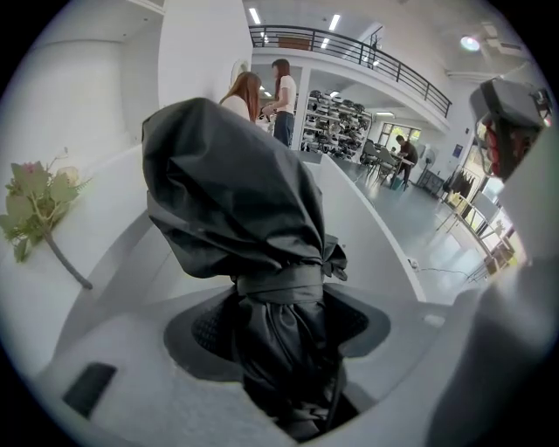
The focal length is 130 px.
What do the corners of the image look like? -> Dark and rounded off
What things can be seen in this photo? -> Black wrapped object, leafy plant, people, shelves, railing, chairs
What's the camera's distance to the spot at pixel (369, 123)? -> 3.06 m from the camera.
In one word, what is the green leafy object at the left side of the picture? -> Plant
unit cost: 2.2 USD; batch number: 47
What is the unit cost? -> 2.2 USD
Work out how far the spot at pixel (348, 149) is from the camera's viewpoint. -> Estimated at 3.68 m.
